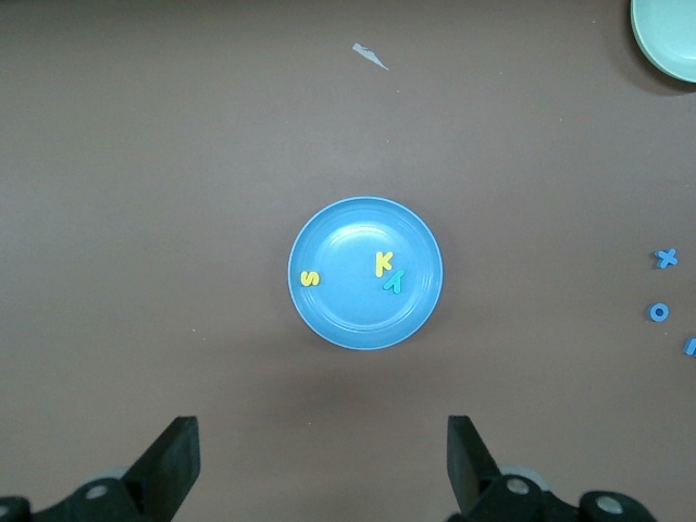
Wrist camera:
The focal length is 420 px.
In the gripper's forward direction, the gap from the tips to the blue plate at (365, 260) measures 40 cm.
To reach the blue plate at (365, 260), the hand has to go right.
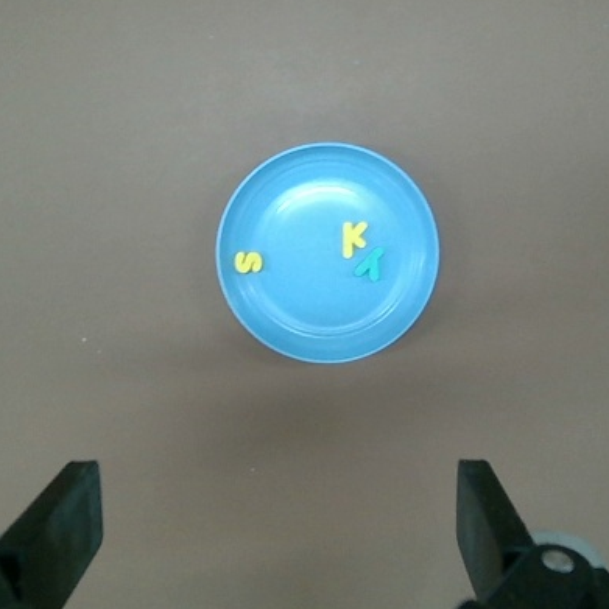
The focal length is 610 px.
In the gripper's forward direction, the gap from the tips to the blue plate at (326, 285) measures 39 cm.
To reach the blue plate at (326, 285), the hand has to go right.
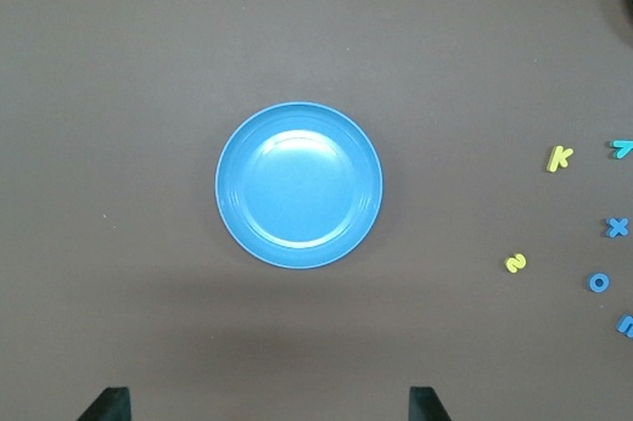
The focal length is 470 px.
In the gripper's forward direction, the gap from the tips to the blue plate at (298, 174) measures 42 cm.
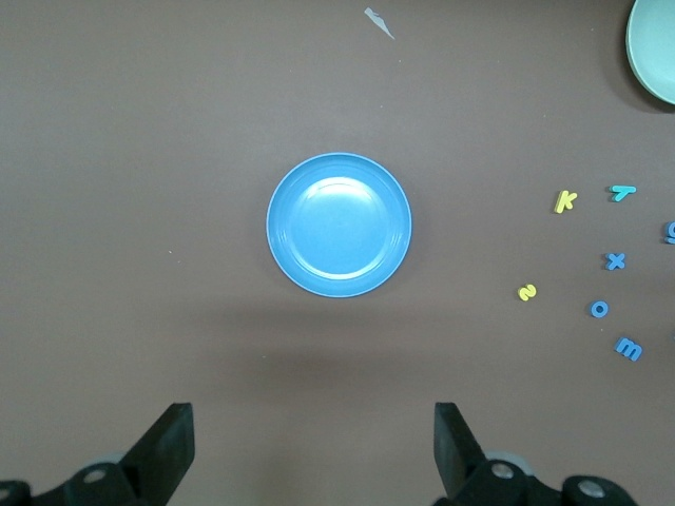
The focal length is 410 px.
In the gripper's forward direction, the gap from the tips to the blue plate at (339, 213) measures 42 cm.
